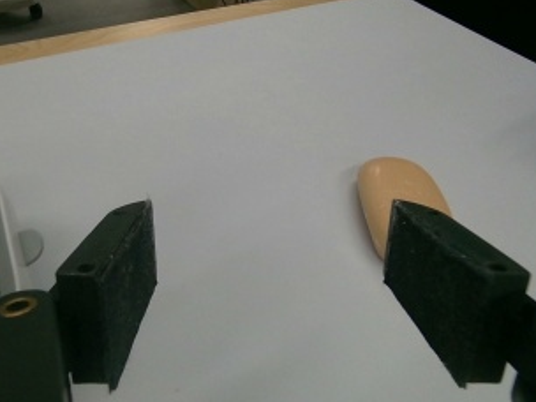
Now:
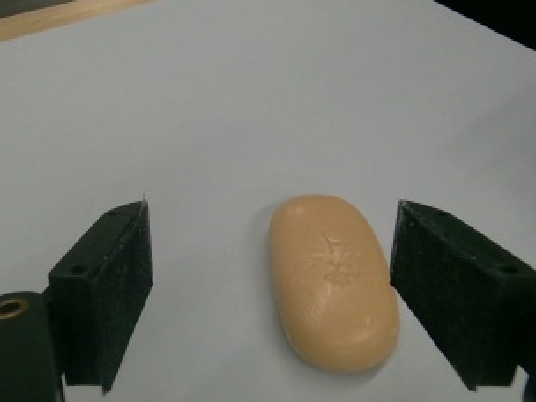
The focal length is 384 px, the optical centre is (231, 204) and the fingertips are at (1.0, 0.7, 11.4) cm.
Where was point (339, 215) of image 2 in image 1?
[408, 176]
